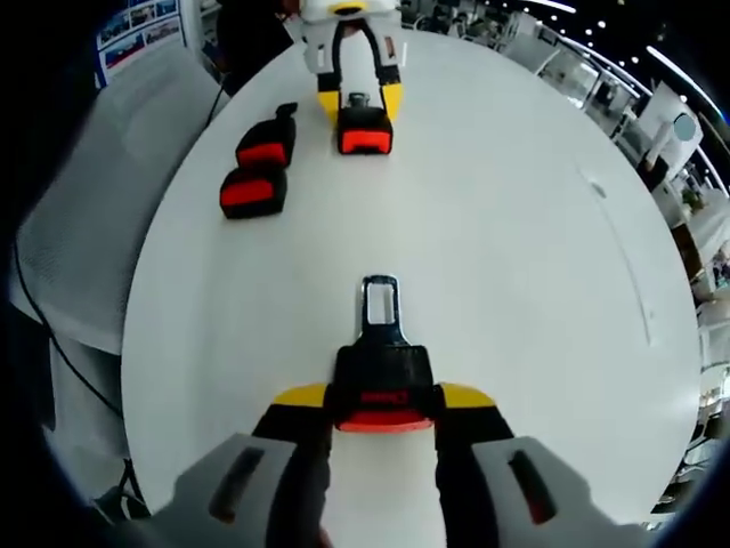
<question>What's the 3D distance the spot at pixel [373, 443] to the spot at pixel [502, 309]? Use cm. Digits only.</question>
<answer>12.2</answer>
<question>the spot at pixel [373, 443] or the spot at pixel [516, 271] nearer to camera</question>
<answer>spot at pixel [373, 443]</answer>
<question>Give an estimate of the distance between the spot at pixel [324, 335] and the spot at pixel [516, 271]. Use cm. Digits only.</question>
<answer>14.9</answer>
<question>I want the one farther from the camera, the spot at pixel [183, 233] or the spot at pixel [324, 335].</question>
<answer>spot at pixel [183, 233]</answer>
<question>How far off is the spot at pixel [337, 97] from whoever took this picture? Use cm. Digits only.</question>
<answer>18.8</answer>
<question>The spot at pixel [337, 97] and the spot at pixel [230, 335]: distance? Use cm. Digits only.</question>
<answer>23.1</answer>
